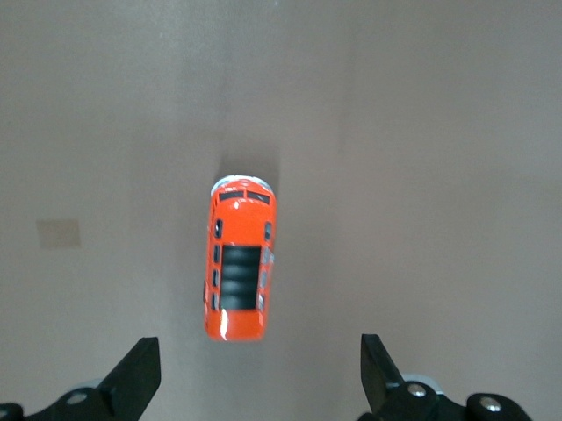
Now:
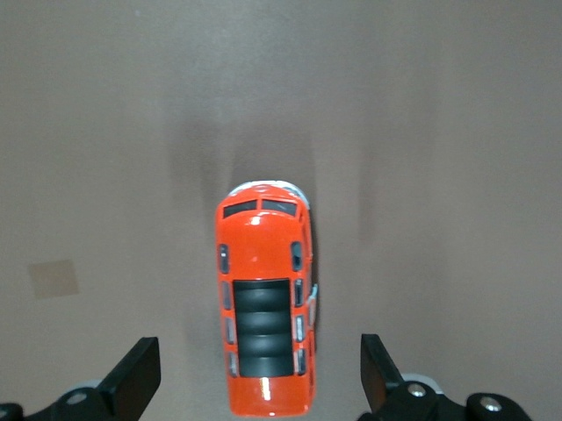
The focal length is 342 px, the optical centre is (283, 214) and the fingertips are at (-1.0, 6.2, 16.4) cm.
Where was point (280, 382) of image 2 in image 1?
[245, 314]
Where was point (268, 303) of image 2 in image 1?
[244, 261]
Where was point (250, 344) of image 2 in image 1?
[228, 287]
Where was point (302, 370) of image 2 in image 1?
[261, 307]
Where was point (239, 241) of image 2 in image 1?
[230, 218]
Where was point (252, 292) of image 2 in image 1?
[234, 253]
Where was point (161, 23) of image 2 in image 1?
[179, 47]
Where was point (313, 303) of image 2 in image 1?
[271, 263]
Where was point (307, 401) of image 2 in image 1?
[262, 328]
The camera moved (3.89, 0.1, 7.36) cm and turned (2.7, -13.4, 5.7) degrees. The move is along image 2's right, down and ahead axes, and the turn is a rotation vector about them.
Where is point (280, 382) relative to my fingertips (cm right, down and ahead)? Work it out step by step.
Same point in image 1: (245, 314)
Lens distortion: small
Without the rotation = (245, 314) rotated by (-2.7, 13.4, -5.7) degrees = (336, 332)
Disparity in x = 336 - 280 = 56 px
Pixels from centre = 336 - 283 = 53 px
Depth = (focal length * move right - pixels from centre * move ahead) / disparity = (342 * 3.89 - 53 * 7.36) / 56 = (1330.38 - 390.08) / 56 = 940.3 / 56 = 16.8 cm
Right of the camera ≈ -0.2 cm
Down from the camera ≈ 8.4 cm
Offset = (right, down, depth) - fingertips = (-0.2, 8.4, 16.8) - (-1.0, 6.2, 16.4) = (0.8, 2.2, 0.4) cm
Between the fingers? no
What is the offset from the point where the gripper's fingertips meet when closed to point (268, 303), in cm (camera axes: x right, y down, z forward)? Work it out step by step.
Same point in image 1: (244, 261)
Lens distortion: small
Without the rotation = (244, 261) rotated by (-2.7, 13.4, -5.7) degrees = (330, 277)
Disparity in x = 330 - 268 = 62 px
Pixels from centre = 330 - 283 = 47 px
Depth = (focal length * move right - pixels from centre * move ahead) / disparity = (342 * 3.89 - 47 * 7.36) / 62 = (1330.38 - 345.92) / 62 = 984.46 / 62 = 15.9 cm
Right of the camera = (x - centre x) * depth / focal length = (268 - 283) * 15.9 / 342 = -0.7 cm
Down from the camera = (y - centre y) * depth / focal length = (303 - 214) * 15.9 / 342 = 4.1 cm
Offset = (right, down, depth) - fingertips = (-0.7, 4.1, 15.9) - (-1.0, 6.2, 16.4) = (0.3, -2.1, -0.5) cm
Between the fingers? no
